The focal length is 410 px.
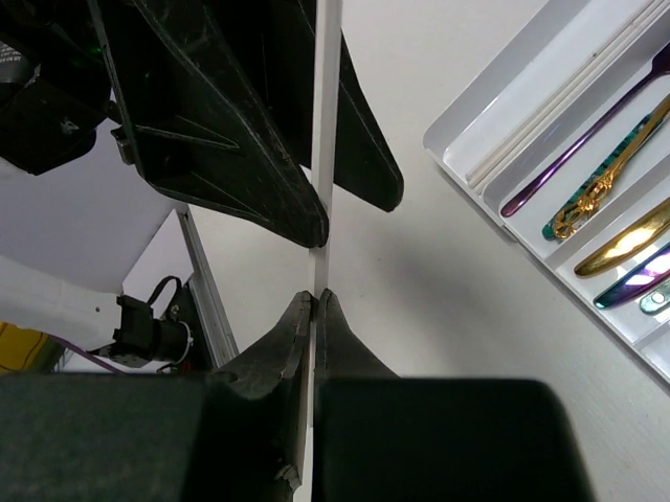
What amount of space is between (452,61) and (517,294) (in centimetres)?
28.0

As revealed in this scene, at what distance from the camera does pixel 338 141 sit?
149mm

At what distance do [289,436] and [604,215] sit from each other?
330mm

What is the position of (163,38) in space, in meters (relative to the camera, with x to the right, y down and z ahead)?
(-0.049, -0.063, 0.116)

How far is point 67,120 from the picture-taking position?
0.219m

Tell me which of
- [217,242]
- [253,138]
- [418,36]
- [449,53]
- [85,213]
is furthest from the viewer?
[85,213]

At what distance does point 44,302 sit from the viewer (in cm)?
44.8

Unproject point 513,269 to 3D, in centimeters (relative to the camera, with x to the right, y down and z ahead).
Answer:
(15.5, 1.1, 35.6)

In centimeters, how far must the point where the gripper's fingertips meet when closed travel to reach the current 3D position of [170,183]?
7.2

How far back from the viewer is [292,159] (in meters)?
0.121

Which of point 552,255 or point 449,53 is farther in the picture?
point 449,53

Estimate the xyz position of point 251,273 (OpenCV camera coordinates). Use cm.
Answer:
(-12.3, 2.4, 60.3)

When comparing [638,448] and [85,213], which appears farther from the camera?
[85,213]

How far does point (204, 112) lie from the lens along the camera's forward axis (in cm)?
13.4

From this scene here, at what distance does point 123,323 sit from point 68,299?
7.9 cm

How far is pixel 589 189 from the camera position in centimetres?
31.6

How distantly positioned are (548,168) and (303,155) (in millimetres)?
271

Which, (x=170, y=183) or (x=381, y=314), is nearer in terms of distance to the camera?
(x=170, y=183)

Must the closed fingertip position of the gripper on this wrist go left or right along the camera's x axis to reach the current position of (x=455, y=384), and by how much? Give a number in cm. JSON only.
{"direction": "right", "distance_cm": 1.6}

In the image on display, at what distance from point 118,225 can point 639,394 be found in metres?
0.841

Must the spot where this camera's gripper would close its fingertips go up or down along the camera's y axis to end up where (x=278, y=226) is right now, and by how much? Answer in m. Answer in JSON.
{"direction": "up", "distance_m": 0.026}

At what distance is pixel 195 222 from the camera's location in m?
0.762

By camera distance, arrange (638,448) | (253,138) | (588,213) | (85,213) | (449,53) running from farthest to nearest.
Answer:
(85,213), (449,53), (588,213), (638,448), (253,138)

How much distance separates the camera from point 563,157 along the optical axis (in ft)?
1.135

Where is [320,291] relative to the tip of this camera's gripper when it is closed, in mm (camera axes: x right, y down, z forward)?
(1, -5, -11)

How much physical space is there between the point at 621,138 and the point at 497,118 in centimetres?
11.3

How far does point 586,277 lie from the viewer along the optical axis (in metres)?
0.312
